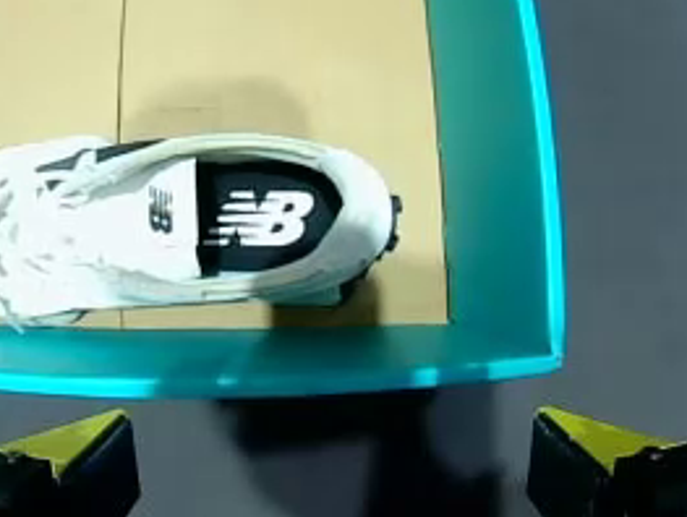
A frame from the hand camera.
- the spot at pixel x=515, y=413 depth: 36.9 centimeters.
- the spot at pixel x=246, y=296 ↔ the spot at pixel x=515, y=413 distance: 22.3 centimeters.
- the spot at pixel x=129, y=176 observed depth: 23.6 centimeters.
